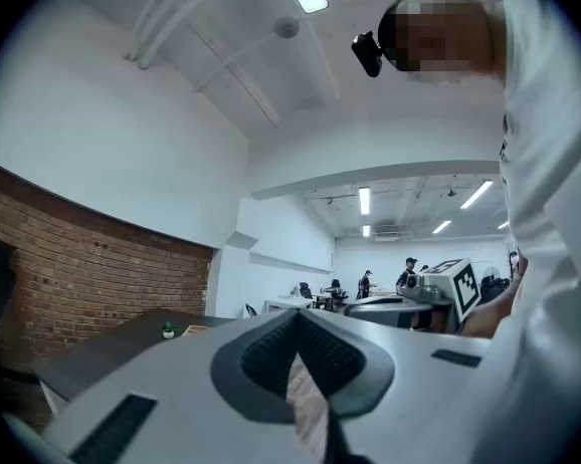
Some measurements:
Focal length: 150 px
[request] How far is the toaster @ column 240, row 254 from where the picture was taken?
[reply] I can't tell, because I don't see any toaster.
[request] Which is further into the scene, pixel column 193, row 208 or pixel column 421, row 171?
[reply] pixel column 193, row 208
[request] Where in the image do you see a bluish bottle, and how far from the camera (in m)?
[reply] I don't see a bluish bottle.
